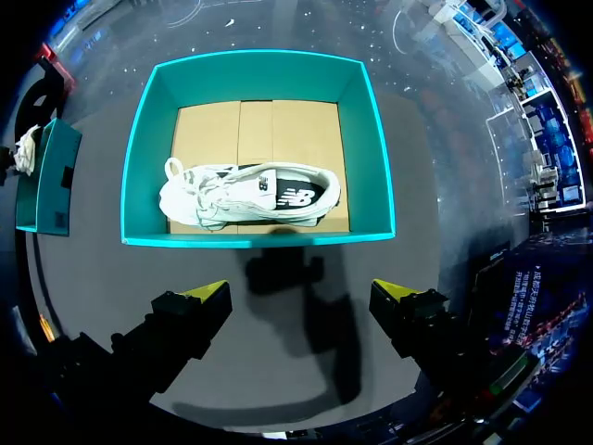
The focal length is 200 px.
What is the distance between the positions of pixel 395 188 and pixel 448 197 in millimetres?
1455

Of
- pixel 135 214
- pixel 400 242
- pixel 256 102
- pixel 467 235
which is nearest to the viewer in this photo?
pixel 135 214

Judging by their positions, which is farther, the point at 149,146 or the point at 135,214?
the point at 149,146

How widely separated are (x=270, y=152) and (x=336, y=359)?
465 mm

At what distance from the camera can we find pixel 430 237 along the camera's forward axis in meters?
0.41

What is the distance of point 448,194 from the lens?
1.35 metres

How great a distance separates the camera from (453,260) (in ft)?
4.35

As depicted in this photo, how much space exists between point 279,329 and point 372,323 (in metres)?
0.21

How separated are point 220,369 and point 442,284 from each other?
1.75 metres

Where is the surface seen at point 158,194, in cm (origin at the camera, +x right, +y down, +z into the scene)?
(-24.9, -3.6, 28.5)

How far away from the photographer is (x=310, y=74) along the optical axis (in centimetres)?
29.1

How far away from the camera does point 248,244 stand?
0.681 ft

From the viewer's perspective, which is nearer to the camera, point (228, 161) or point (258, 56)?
point (258, 56)

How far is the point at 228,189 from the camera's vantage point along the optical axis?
0.24 meters

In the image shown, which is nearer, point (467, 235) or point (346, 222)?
point (346, 222)

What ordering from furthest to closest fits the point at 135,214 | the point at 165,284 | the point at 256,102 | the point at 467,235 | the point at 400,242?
the point at 467,235, the point at 400,242, the point at 256,102, the point at 165,284, the point at 135,214

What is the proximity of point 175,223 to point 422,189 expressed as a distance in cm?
55.4

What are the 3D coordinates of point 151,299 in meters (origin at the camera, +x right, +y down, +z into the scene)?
(-0.307, 0.178, 0.296)

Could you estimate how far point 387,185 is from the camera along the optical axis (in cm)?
24.3

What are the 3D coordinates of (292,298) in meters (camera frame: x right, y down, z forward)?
(-0.012, 0.160, 0.347)

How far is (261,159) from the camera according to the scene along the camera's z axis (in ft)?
1.15

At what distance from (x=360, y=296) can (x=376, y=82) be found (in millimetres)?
1545

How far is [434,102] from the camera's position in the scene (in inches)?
55.88
